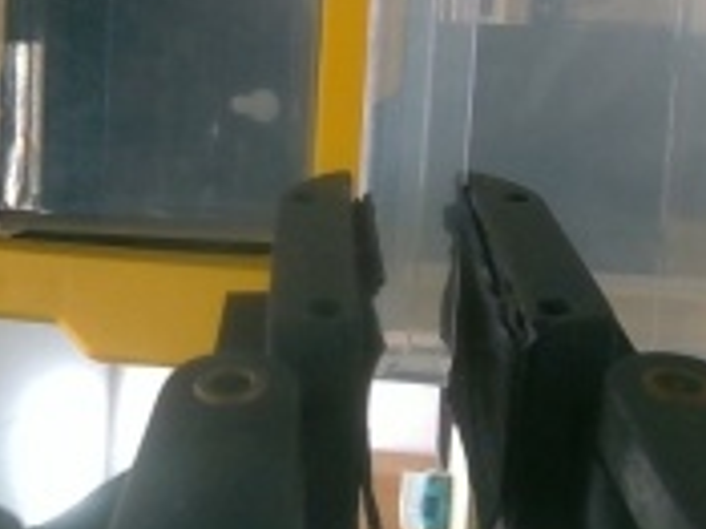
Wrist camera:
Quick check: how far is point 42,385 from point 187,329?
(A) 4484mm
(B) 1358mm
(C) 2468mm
(C)
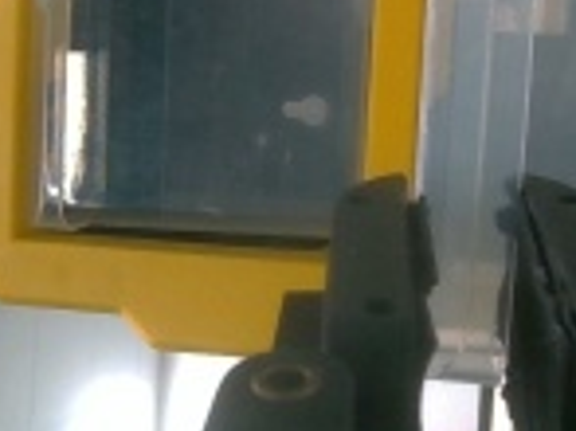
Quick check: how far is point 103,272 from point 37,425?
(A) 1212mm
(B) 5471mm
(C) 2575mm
(C)
